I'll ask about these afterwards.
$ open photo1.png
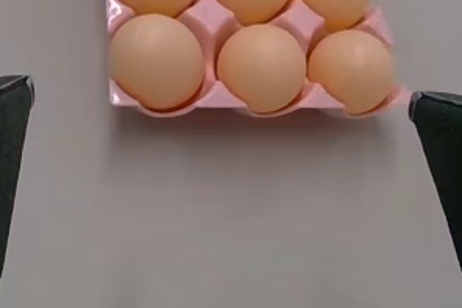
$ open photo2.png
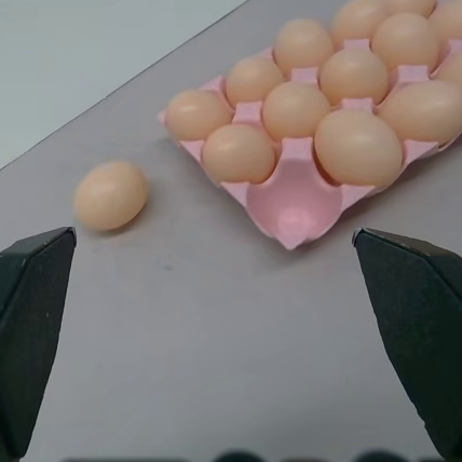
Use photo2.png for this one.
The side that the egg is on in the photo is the right.
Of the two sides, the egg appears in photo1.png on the left.
